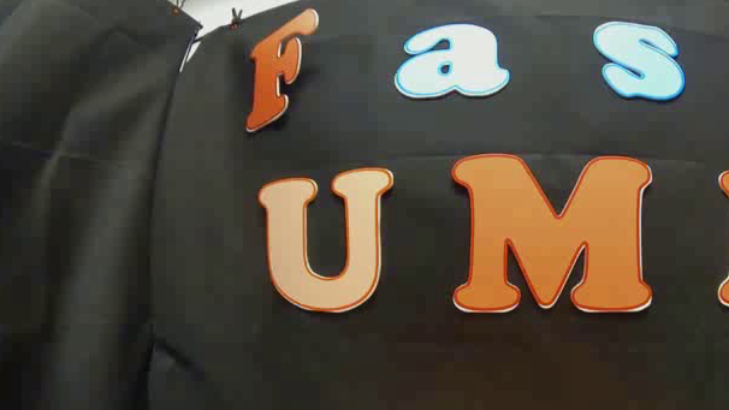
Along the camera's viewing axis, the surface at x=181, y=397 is 70cm out.
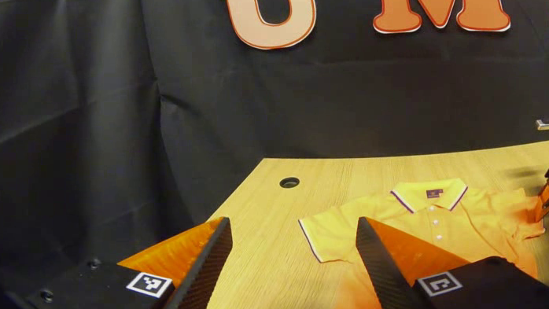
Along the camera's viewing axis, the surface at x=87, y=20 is 49cm out.
